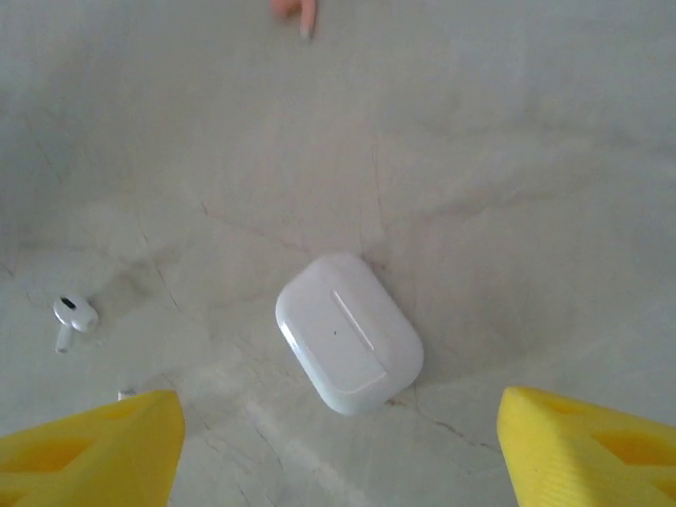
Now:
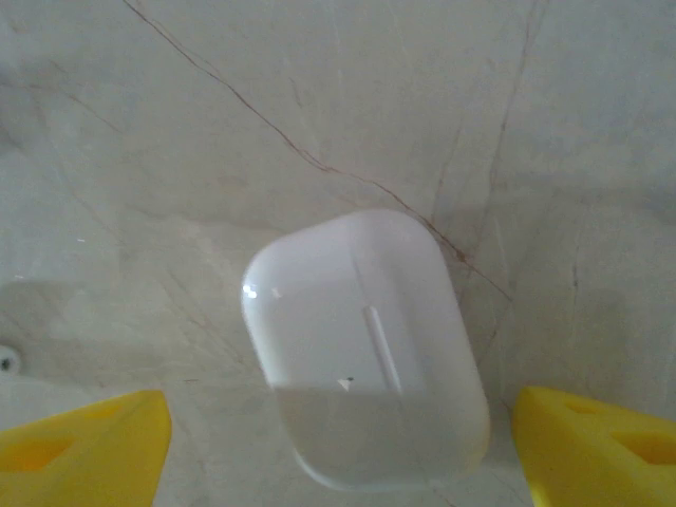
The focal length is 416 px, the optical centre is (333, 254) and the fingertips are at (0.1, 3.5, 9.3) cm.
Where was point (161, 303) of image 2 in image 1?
[236, 356]
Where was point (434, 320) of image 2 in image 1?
[365, 290]
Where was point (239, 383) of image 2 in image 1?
[290, 390]
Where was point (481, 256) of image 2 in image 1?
[392, 264]
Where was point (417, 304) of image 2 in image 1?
[355, 284]
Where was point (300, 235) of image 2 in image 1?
[296, 276]
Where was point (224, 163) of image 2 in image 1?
[256, 266]
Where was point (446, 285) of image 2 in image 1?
[370, 275]
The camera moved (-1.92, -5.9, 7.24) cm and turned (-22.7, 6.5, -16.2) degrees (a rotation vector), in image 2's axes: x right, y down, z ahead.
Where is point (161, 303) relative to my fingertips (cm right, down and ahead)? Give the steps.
Match in image 1: (236, 356)
Lens distortion: small
Corrected for the turn = (236, 356) rotated by (22.7, -6.5, 16.2) degrees = (183, 152)
Disparity in y = 152 - 303 = -151 px
Pixels from centre = 152 - 254 = -102 px
Depth = (focal length * move down - pixels from centre * move ahead) / disparity = (416 * (-5.9) - (-102) * 7.24) / (-151) = (-2454.4 - (-738.48)) / (-151) = -1715.92 / (-151) = 11.4 cm
Right of the camera = (x - centre x) * depth / focal length = (161 - 333) * 11.4 / 416 = -4.7 cm
Down from the camera = (y - centre y) * depth / focal length = (303 - 254) * 11.4 / 416 = 1.3 cm
Offset = (right, down, depth) - fingertips = (-4.7, 1.3, 11.4) - (0.1, 3.5, 9.3) = (-4.8, -2.2, 2.1) cm
Between the fingers? no
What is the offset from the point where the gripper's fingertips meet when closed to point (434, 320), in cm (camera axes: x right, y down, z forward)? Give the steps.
Match in image 1: (365, 290)
Lens distortion: small
Corrected for the turn = (365, 290) rotated by (22.7, -6.5, 16.2) degrees = (330, 124)
Disparity in y = 124 - 320 = -196 px
Pixels from centre = 124 - 254 = -130 px
Depth = (focal length * move down - pixels from centre * move ahead) / disparity = (416 * (-5.9) - (-130) * 7.24) / (-196) = (-2454.4 - (-941.2)) / (-196) = -1513.2 / (-196) = 7.7 cm
Right of the camera = (x - centre x) * depth / focal length = (434 - 333) * 7.7 / 416 = 1.9 cm
Down from the camera = (y - centre y) * depth / focal length = (320 - 254) * 7.7 / 416 = 1.2 cm
Offset = (right, down, depth) - fingertips = (1.9, 1.2, 7.7) - (0.1, 3.5, 9.3) = (1.8, -2.3, -1.6) cm
Between the fingers? no
